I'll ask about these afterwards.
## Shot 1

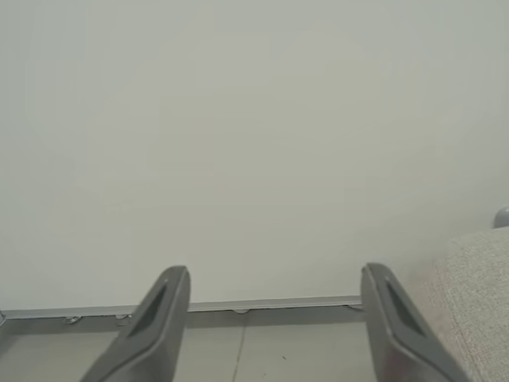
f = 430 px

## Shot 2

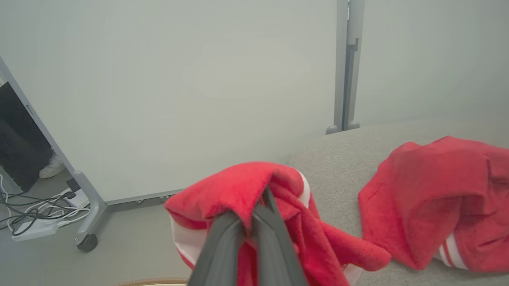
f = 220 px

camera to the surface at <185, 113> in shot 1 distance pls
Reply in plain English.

The surface at <185, 113> in shot 1 sits 61.9 cm from the camera.

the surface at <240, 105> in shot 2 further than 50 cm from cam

yes

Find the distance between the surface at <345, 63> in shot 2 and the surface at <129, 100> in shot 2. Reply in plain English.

distance from the surface at <345, 63> in shot 2 to the surface at <129, 100> in shot 2 is roughly 67.0 cm

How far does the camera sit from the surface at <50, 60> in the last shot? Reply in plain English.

The distance between the lens and the surface at <50, 60> in the last shot is 58.1 cm.

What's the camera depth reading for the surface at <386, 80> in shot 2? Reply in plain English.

The surface at <386, 80> in shot 2 lies at roughly 71.8 cm from the camera.

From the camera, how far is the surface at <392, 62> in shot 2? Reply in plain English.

The surface at <392, 62> in shot 2 appears at a camera distance of 69.0 cm.

